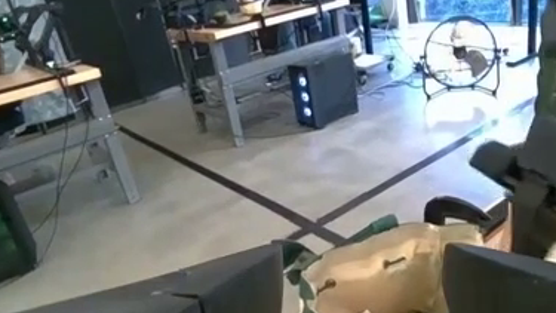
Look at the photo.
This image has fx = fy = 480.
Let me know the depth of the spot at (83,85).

About 285.8 centimetres

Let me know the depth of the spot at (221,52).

About 349.3 centimetres

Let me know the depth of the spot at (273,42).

About 377.9 centimetres

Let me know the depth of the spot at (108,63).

About 451.9 centimetres

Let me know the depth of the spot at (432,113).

About 353.8 centimetres

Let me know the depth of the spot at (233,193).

About 292.2 centimetres

